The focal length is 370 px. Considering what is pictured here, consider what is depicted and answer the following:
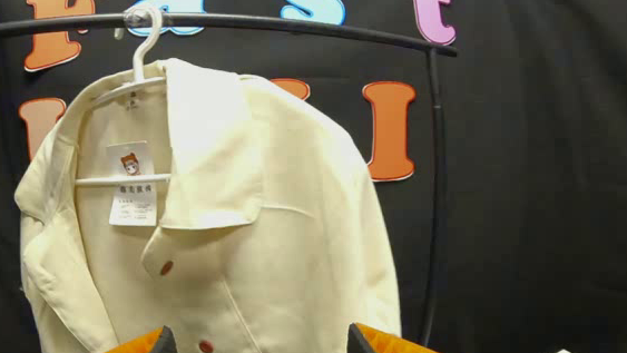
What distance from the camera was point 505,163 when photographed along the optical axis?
1.107 m

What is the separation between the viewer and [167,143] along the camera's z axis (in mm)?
328

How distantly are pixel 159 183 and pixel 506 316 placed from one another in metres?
1.389

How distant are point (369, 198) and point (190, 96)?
16.8 cm

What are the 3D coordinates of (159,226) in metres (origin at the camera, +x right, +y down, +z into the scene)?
(-0.111, 0.042, 0.240)

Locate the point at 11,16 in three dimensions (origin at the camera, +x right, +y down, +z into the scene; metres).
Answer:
(-0.900, -0.575, 0.688)

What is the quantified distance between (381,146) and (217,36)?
573 mm

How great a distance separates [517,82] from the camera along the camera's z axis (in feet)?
3.660

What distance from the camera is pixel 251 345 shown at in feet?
0.954

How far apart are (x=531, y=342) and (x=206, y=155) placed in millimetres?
1660

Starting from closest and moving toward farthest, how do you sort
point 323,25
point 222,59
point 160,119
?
1. point 160,119
2. point 323,25
3. point 222,59

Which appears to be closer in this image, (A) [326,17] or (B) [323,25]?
(B) [323,25]

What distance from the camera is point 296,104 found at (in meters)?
0.276

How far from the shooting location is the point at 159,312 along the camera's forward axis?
33.8cm

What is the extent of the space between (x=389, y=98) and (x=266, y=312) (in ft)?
2.778

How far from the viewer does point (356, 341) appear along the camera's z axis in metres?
0.131

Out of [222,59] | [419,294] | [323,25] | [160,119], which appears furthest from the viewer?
[419,294]

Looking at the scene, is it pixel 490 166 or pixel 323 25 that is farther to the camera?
pixel 490 166

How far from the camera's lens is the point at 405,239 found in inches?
40.86

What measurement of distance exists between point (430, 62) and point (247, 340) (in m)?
0.495

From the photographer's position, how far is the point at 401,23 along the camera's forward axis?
99.6 cm

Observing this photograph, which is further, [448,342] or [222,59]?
[448,342]

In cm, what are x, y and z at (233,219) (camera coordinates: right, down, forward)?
(-6.1, 3.8, 26.4)
